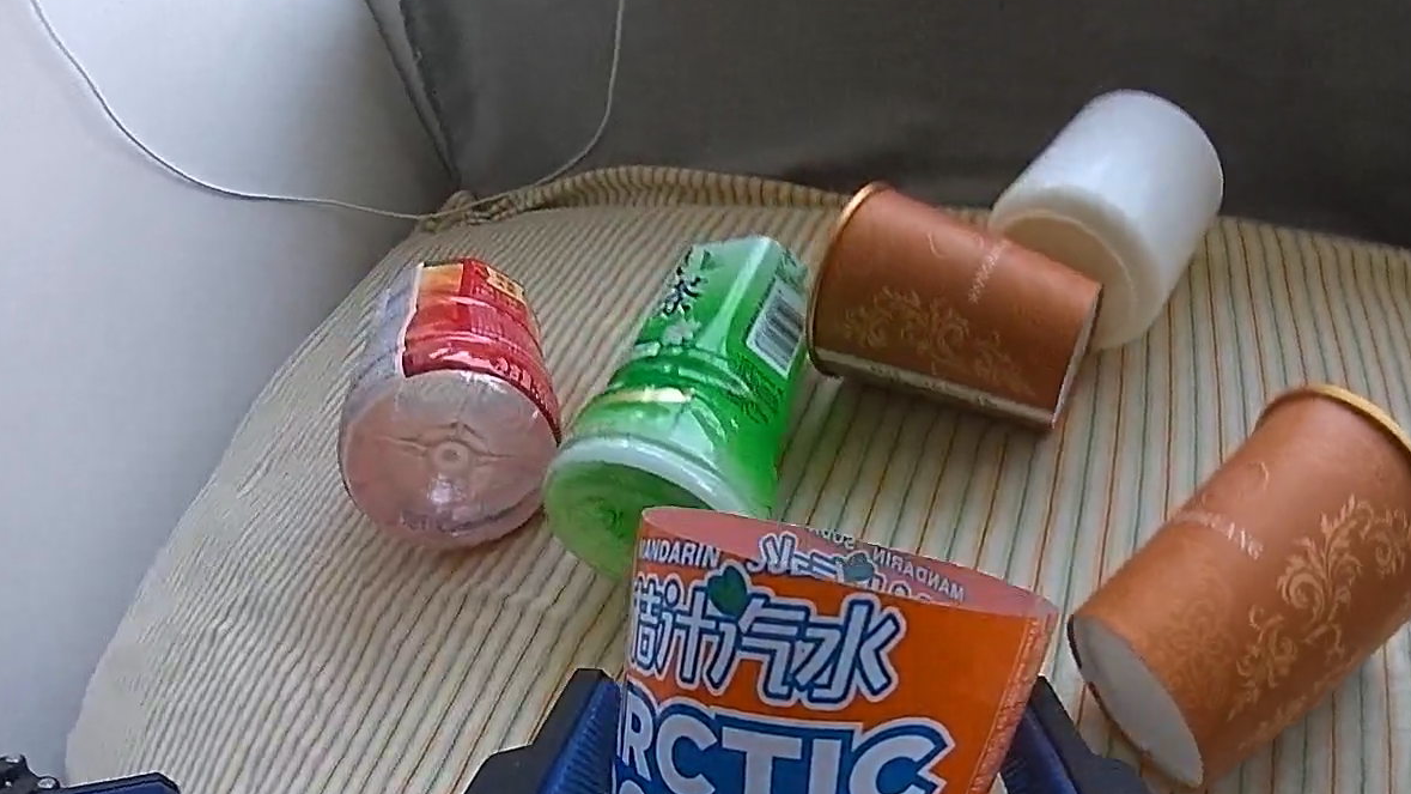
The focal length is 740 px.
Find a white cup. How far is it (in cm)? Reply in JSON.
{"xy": [1118, 199], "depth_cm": 21.5}
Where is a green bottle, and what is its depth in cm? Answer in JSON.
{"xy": [692, 414], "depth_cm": 19.7}
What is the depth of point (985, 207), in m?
0.37
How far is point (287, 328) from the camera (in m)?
0.44
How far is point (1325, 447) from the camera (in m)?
0.14
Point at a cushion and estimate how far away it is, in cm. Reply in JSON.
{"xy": [373, 648], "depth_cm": 24.0}
